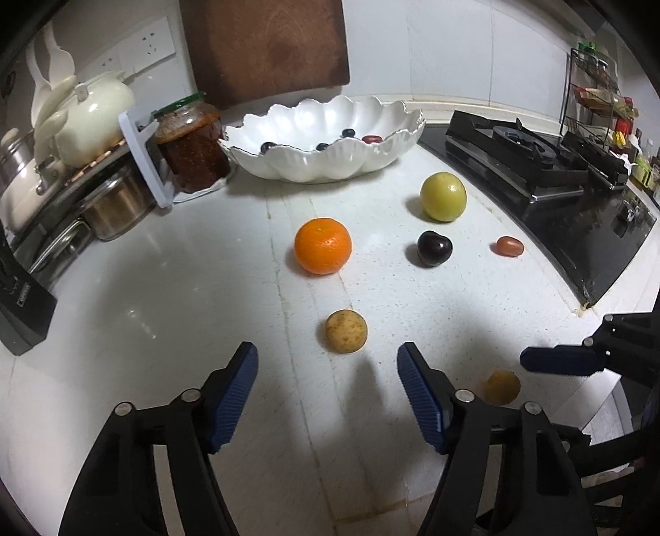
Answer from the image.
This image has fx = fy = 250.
- What's the depth to point [161, 461]?
A) 4.5 inches
B) 2.6 inches
- A
- If you stretched a string from point [407, 357] straight to point [347, 267], how long would it be?
A) 2.6 inches
B) 4.4 inches
- B
- What's the z-distance of point [347, 267] from the camera?
A) 5.6 inches
B) 16.5 inches
C) 8.0 inches
D) 11.5 inches
- C
- From where this photo was taken, how far away is point [371, 262]?
A) 13.5 inches
B) 8.0 inches
- B
- Is it point [407, 357] or point [305, 374] that's farther from the camera?
A) point [407, 357]
B) point [305, 374]
- B
- From the camera's viewpoint, is point [331, 454] closer in than point [119, 325]?
A) No
B) Yes
- B
- what is distance between point [305, 374] and point [161, 461]
A) 5.0 inches
B) 10.6 inches
- A
- Can you estimate how far point [371, 262] is from point [331, 454]?
A) 4.0 inches
B) 5.7 inches
- B
